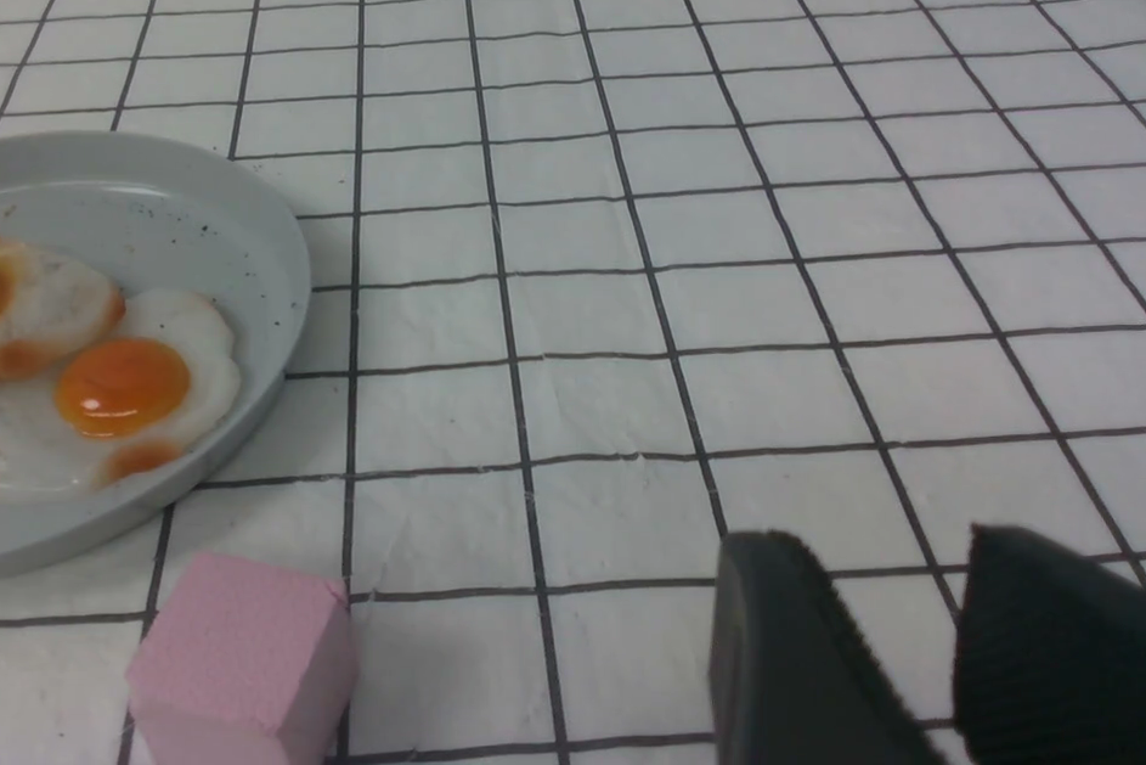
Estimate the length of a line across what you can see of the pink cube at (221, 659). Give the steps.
Physical size ≈ 4.8 cm
Endpoints: (134, 659), (355, 659)
Apparent size = 355 − 134 = 221 px
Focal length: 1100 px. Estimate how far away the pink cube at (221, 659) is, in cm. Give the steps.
Depth = focal length × physical size ÷ apparent size = 1100 × 4.8 ÷ 221 = 23.9 cm
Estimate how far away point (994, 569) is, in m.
0.110
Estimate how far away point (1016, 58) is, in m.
0.438
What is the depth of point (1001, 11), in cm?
46.7
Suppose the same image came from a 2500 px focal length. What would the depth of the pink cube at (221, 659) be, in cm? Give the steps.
Depth = focal length × physical size ÷ apparent size = 2500 × 4.8 ÷ 221 = 54.3 cm
